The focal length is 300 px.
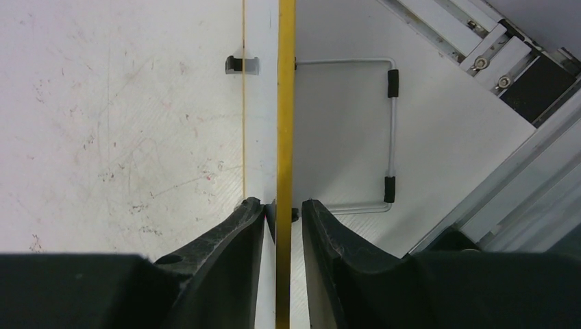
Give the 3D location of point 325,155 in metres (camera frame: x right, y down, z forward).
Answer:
(0.040, -0.009, 0.318)

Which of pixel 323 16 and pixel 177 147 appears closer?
pixel 323 16

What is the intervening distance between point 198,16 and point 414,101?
0.817 ft

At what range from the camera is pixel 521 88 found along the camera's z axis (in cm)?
28.5

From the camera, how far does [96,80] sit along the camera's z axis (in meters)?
0.36

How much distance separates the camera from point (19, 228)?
415mm

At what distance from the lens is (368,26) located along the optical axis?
295mm

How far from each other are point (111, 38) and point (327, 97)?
0.27 m

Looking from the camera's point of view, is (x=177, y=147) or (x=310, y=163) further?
(x=177, y=147)

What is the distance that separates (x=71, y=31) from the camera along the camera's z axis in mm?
361

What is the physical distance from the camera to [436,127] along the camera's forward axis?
0.962ft

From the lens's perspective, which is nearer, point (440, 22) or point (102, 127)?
point (440, 22)

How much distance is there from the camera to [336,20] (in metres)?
0.30

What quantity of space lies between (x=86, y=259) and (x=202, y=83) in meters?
0.33

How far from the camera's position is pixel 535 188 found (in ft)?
0.93

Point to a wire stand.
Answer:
(392,129)

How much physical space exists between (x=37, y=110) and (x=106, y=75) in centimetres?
11.7

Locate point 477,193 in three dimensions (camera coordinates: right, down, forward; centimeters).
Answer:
(18.8, 3.0, 29.3)

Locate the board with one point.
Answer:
[262,137]
